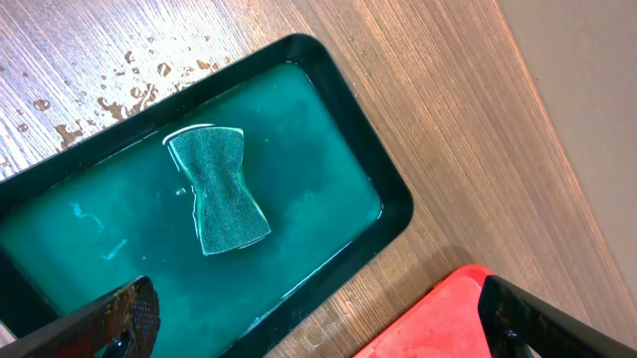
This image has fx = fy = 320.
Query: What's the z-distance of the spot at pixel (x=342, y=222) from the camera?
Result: 29.9 cm
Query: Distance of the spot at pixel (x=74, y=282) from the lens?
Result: 22.1 cm
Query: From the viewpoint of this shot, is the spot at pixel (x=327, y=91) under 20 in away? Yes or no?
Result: Yes
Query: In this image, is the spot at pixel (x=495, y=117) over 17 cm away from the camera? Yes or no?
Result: Yes
